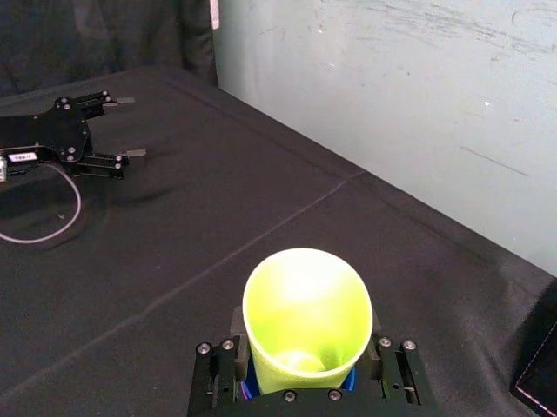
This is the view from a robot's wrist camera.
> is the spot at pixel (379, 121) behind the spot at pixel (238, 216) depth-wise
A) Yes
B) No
A
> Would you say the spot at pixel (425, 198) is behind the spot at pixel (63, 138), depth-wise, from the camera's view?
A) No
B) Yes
B
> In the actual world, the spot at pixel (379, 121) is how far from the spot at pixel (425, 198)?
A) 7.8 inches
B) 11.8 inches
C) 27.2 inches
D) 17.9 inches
A
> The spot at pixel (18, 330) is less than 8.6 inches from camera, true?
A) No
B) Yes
A
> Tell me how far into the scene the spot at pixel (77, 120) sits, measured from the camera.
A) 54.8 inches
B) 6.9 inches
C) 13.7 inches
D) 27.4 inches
C
